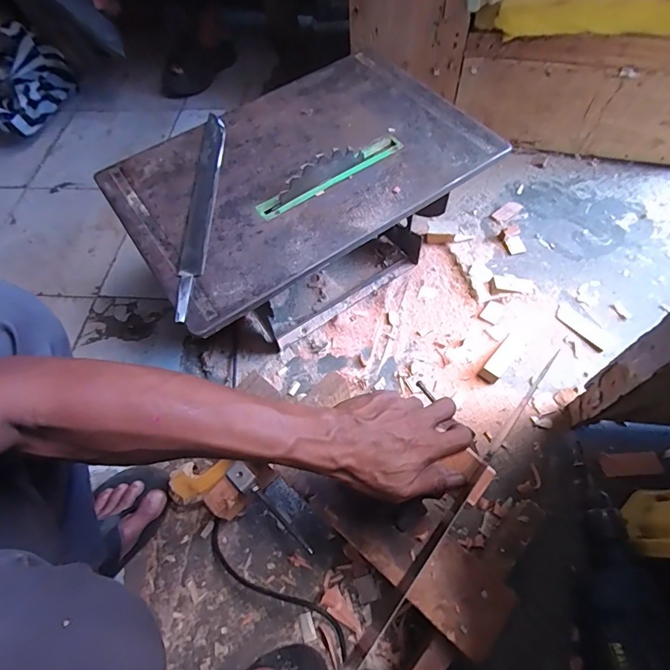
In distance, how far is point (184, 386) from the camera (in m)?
0.324

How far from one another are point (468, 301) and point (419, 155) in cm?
27.1

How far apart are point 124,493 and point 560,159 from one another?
104.0 cm

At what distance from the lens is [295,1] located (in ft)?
4.267

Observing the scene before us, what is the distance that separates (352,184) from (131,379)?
388mm

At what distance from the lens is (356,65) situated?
2.253 ft

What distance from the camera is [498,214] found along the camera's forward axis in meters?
0.822

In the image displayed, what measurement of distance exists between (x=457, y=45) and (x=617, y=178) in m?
0.422

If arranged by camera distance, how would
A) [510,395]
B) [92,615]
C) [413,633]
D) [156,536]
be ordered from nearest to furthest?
1. [92,615]
2. [413,633]
3. [156,536]
4. [510,395]

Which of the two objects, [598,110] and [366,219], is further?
[598,110]

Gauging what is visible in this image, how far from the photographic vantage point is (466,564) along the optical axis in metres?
0.445

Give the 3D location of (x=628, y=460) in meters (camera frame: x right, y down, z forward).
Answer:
(0.408, 0.175, 0.574)

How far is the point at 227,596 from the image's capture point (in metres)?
0.541

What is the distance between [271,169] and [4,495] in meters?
0.472

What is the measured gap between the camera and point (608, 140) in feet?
2.829

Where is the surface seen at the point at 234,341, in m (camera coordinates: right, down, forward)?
(-0.179, 0.011, 0.731)

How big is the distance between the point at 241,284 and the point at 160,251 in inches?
4.80

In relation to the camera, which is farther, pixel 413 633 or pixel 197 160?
pixel 197 160

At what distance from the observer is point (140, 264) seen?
817mm

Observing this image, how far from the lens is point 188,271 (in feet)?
1.642

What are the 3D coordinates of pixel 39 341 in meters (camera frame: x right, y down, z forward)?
(-0.244, 0.005, 0.339)

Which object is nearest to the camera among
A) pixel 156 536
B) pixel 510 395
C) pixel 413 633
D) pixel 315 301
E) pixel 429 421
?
pixel 429 421
